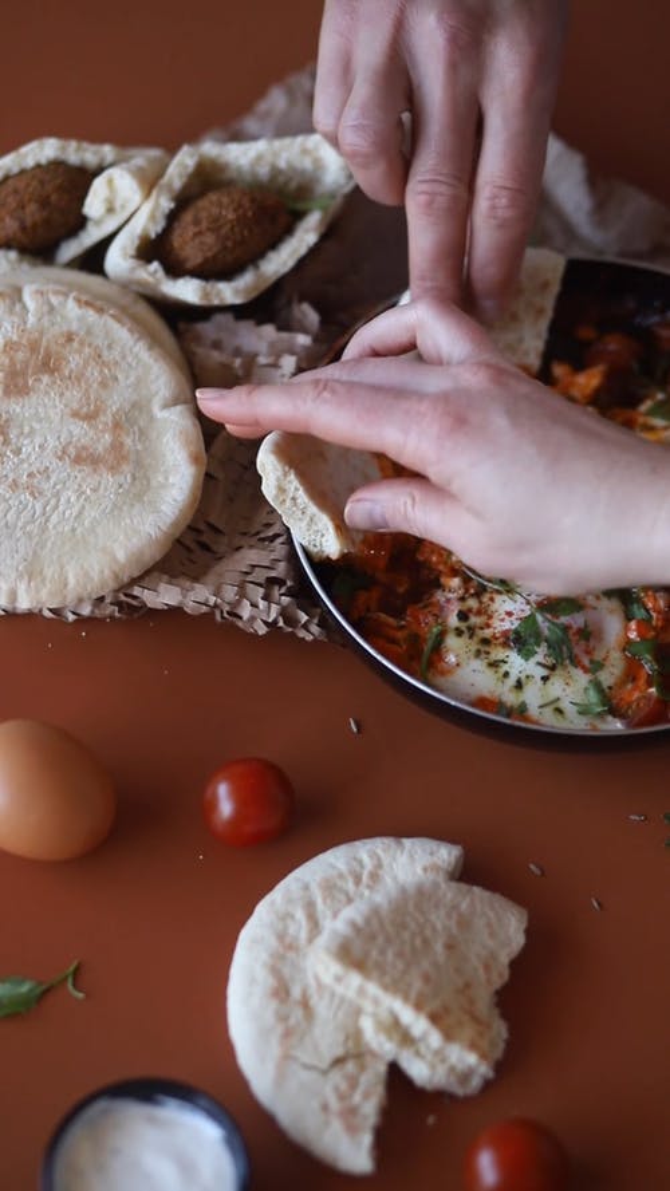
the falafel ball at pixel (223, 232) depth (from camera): 84 cm.
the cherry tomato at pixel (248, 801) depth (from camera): 73 cm.
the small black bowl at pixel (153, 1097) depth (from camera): 63 cm.
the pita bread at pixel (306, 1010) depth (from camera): 67 cm.
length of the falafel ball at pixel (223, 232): 6 cm.
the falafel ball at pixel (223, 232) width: 4 cm.
